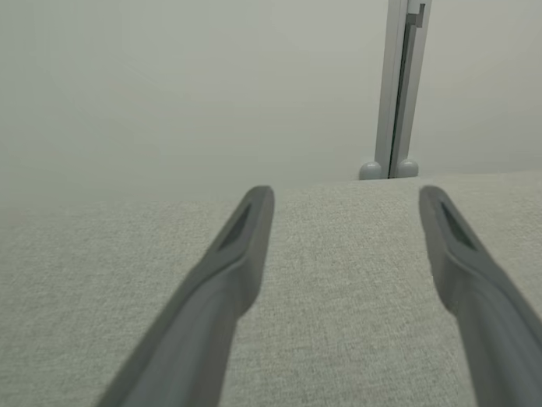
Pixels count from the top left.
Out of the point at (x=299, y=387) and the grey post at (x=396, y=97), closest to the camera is the point at (x=299, y=387).
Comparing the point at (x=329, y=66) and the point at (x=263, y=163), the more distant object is the point at (x=263, y=163).
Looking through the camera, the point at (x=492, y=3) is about twenty inches away.
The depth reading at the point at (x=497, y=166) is twenty-six inches.
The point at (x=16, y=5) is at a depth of twenty-one inches.
